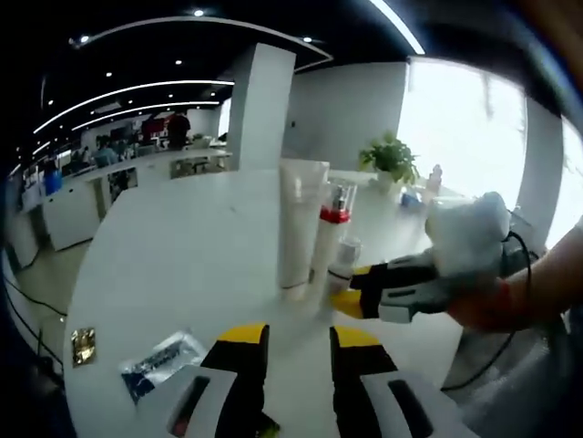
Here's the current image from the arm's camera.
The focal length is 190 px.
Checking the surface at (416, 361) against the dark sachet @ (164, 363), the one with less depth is the dark sachet @ (164, 363).
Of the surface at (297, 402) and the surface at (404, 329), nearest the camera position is the surface at (297, 402).
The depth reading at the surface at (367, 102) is 195.5 centimetres.
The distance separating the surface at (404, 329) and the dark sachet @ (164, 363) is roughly 31.7 centimetres.
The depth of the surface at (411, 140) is 180.4 centimetres.
